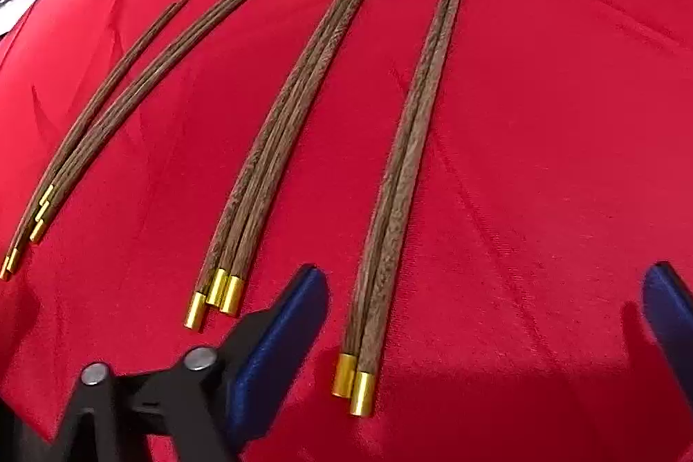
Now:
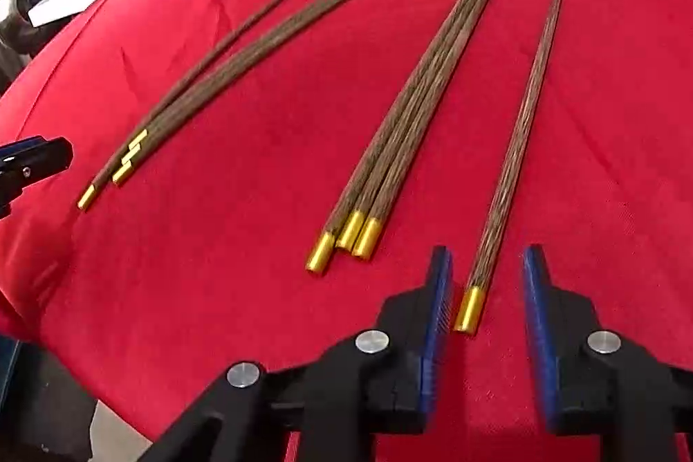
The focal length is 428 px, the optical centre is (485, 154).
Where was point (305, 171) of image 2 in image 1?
[181, 222]
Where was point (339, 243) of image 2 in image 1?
[209, 300]
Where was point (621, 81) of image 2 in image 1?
[493, 91]
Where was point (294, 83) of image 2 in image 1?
[173, 122]
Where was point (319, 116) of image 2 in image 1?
[193, 159]
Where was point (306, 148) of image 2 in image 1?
[182, 197]
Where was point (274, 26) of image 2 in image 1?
[158, 55]
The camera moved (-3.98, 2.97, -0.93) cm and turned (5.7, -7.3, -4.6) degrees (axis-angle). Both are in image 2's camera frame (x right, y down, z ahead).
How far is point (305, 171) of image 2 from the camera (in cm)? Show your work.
In image 1: (181, 222)
Lens distortion: too large to triangulate
Depth: about 18.1 cm
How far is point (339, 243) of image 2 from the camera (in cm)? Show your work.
In image 1: (209, 300)
Lens distortion: too large to triangulate
Depth: about 15.0 cm
